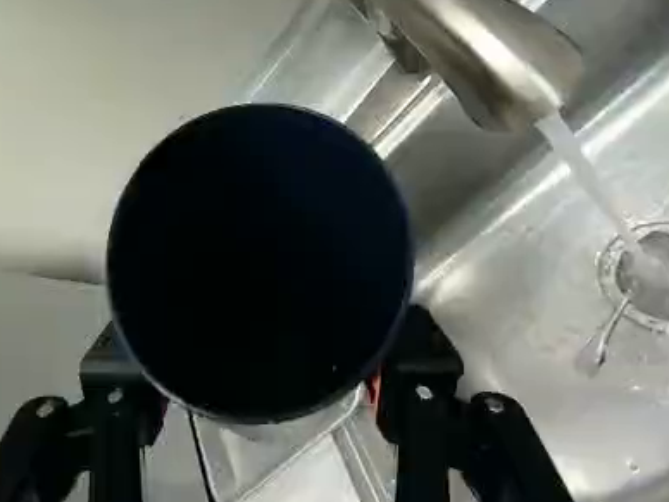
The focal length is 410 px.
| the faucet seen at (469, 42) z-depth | 193 mm |
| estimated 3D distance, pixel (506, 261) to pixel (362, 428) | 281 mm |
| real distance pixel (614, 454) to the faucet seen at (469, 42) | 448 mm |
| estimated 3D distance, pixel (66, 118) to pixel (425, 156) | 398 mm |
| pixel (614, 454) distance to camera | 465 mm |
